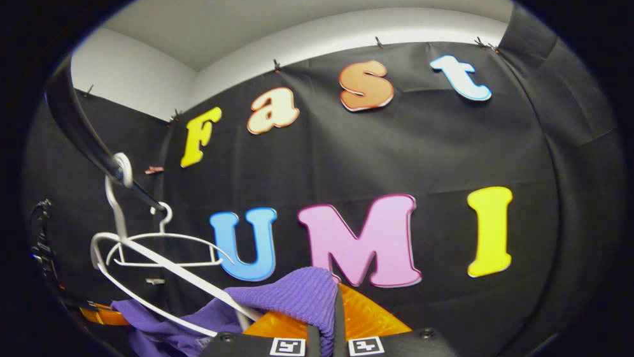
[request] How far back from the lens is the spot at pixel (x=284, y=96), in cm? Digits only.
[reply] 73.2
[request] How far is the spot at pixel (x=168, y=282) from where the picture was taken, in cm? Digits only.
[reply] 71.6
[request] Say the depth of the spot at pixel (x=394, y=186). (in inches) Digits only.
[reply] 19.8
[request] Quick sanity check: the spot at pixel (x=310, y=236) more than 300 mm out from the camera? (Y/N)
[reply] Y.
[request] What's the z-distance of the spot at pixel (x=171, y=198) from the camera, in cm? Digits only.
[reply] 83.6
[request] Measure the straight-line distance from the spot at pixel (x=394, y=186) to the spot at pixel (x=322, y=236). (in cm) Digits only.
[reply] 24.6
